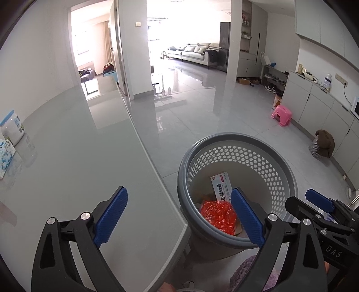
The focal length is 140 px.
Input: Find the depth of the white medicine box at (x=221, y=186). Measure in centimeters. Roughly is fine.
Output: The depth is 36 centimeters.
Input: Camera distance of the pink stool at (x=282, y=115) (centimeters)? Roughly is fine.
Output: 160 centimeters from the camera.
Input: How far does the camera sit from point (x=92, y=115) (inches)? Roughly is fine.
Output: It's about 15 inches away.
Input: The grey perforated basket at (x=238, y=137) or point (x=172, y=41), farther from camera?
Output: Looks like point (x=172, y=41).
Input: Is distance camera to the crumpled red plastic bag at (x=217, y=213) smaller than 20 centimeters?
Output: no
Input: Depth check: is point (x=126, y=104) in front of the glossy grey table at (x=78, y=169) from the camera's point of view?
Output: no
